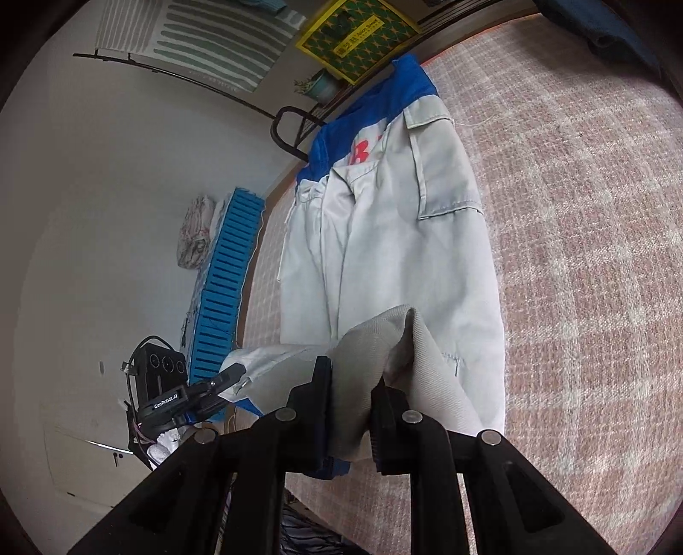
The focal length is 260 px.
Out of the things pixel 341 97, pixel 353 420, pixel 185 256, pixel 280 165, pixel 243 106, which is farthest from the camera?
pixel 185 256

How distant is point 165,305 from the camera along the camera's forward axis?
2139 millimetres

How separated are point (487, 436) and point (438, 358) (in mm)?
45

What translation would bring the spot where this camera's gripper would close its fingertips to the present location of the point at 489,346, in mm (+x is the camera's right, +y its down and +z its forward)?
(85, -9, 5)

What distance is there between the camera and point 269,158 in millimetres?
1626

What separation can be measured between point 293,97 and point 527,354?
4.890 feet

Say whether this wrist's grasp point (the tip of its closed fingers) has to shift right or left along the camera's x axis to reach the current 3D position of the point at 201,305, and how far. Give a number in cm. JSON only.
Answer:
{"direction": "left", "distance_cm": 97.7}

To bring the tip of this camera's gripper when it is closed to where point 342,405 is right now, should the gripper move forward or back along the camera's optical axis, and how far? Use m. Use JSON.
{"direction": "back", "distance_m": 0.026}

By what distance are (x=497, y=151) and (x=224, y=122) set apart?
178.0cm

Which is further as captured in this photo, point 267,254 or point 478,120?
point 267,254

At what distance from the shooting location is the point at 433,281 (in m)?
0.174

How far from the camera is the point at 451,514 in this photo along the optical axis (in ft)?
0.134

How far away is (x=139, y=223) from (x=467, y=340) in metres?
2.843

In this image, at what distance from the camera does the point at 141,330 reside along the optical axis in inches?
76.27

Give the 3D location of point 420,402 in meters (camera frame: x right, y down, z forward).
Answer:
(0.032, 0.042, 0.100)

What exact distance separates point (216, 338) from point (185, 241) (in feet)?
3.070

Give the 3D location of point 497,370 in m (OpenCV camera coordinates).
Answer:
(0.089, 0.040, 0.128)

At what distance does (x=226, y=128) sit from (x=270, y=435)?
189.6cm

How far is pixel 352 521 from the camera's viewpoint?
0.601ft

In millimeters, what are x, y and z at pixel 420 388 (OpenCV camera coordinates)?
(33, 37, 103)

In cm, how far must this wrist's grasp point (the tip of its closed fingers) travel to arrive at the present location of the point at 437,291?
8.6

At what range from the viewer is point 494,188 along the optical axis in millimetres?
160

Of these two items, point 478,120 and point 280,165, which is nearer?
point 478,120

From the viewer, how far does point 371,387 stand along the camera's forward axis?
0.329 ft

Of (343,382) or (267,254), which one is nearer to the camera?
(343,382)

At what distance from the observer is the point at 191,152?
1525 mm

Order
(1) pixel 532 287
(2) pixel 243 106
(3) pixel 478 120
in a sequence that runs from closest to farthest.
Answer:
(1) pixel 532 287, (3) pixel 478 120, (2) pixel 243 106
